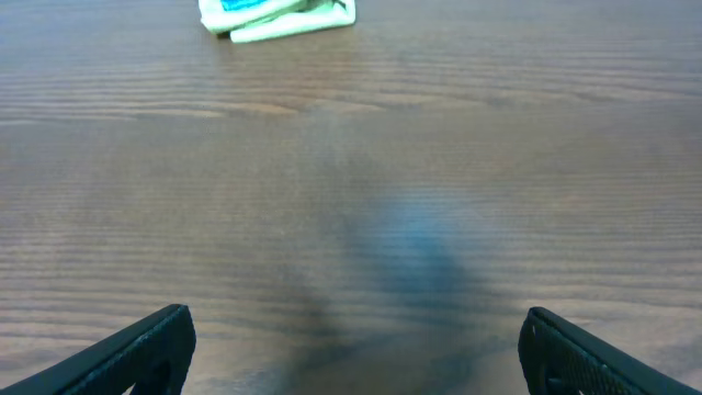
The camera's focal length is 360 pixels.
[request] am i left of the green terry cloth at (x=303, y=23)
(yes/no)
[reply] no
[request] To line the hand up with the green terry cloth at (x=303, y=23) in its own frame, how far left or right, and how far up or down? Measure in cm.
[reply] left 5.1 cm, then up 7.3 cm
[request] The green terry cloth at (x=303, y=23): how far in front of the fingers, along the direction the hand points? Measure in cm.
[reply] approximately 33.5 cm
